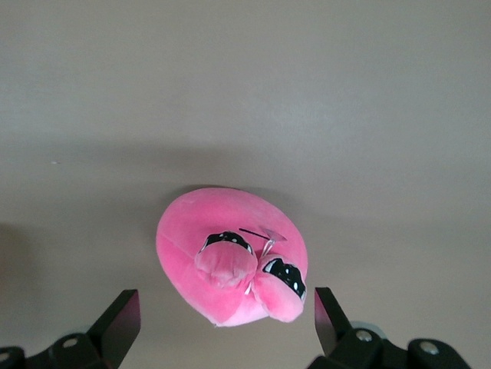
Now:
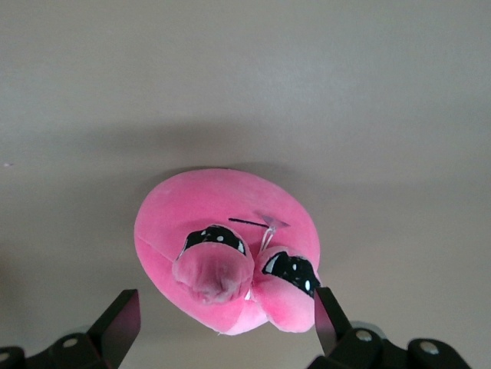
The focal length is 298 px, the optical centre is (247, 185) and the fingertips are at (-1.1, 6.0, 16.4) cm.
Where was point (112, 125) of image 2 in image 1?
[148, 142]
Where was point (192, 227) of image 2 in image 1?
[210, 231]
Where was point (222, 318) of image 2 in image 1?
[224, 308]
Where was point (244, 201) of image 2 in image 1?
[252, 217]
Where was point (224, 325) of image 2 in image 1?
[224, 315]
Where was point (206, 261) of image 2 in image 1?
[224, 254]
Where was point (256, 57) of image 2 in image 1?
[273, 103]
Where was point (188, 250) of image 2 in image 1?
[209, 245]
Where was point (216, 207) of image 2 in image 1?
[230, 218]
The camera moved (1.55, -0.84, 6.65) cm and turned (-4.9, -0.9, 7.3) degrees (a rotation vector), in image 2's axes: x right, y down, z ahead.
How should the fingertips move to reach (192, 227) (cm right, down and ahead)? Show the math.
Same point in image 1: (210, 231)
Lens distortion: small
Without the rotation = (210, 231) rotated by (4.9, 0.9, -7.3) degrees = (220, 209)
Disparity in x = 220 − 192 = 28 px
Pixels from centre = 220 − 247 = -27 px
Depth = (focal length × move right − pixels from centre × move ahead) / disparity = (298 × 1.55 − (-27) × 6.65) / 28 = (461.9 − (-179.55)) / 28 = 641.45 / 28 = 22.9 cm
Right of the camera = (x − centre x) × depth / focal length = (192 − 247) × 22.9 / 298 = -4.2 cm
Down from the camera = (y − centre y) × depth / focal length = (227 − 185) × 22.9 / 298 = 3.2 cm
Offset = (right, down, depth) − fingertips = (-4.2, 3.2, 22.9) − (-1.1, 6.0, 16.4) = (-3.1, -2.8, 6.5) cm
Is that point where the fingertips would close? no
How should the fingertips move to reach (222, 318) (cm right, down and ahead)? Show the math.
Same point in image 1: (224, 308)
Lens distortion: small
Without the rotation = (224, 308) rotated by (4.9, 0.9, -7.3) degrees = (243, 281)
Disparity in y = 281 − 318 = -37 px
Pixels from centre = 281 − 185 = 96 px
Depth = (focal length × move down − pixels from centre × move ahead) / disparity = (298 × (-0.84) − 96 × 6.65) / (-37) = (-250.32 − 638.4) / (-37) = -888.72 / (-37) = 24.0 cm
Right of the camera = (x − centre x) × depth / focal length = (222 − 247) × 24.0 / 298 = -2.0 cm
Down from the camera = (y − centre y) × depth / focal length = (318 − 185) × 24.0 / 298 = 10.7 cm
Offset = (right, down, depth) − fingertips = (-2.0, 10.7, 24.0) − (-1.1, 6.0, 16.4) = (-0.9, 4.7, 7.6) cm
Is that point where the fingertips would close? no
